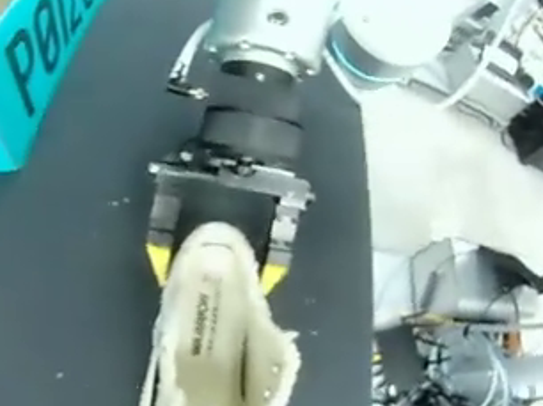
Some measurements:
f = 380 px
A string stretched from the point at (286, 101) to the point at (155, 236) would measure one hundred fifty-one millimetres.
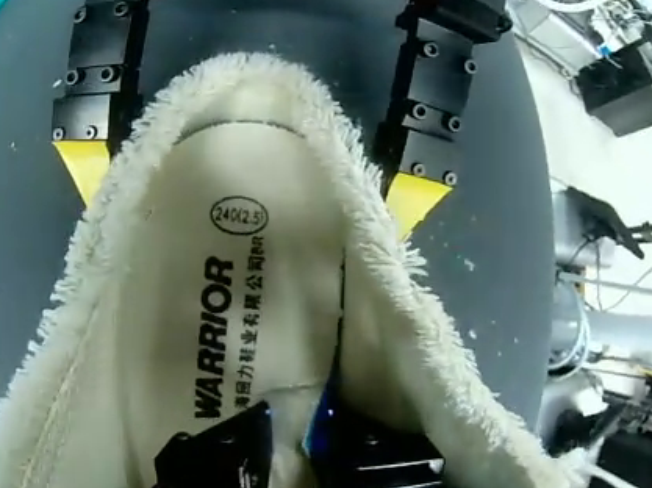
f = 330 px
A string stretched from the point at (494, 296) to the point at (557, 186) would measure eight hundred thirty-two millimetres.
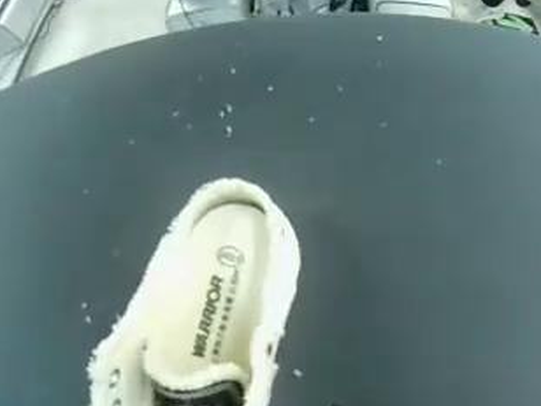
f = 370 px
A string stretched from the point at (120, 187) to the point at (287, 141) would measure one hundred thirty-six millimetres.
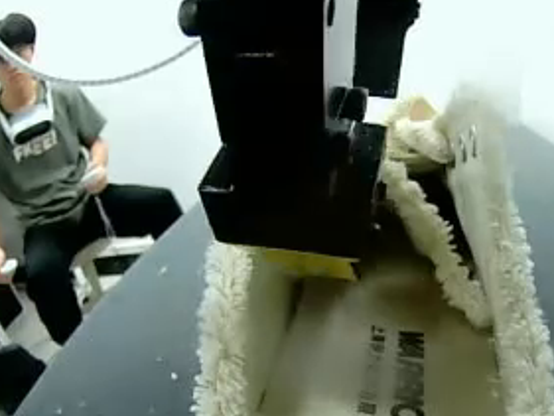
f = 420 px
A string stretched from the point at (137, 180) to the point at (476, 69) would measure one thousand four hundred sixty-two millimetres.
